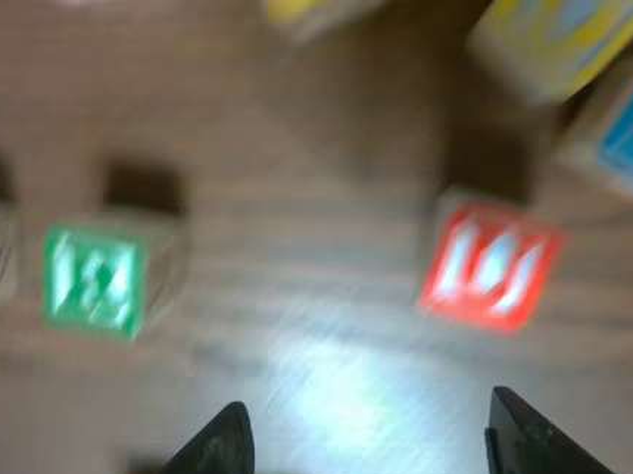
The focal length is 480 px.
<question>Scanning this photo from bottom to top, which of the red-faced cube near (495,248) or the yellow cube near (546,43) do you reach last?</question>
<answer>the yellow cube</answer>
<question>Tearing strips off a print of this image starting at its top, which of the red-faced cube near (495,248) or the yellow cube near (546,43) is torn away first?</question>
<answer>the yellow cube</answer>
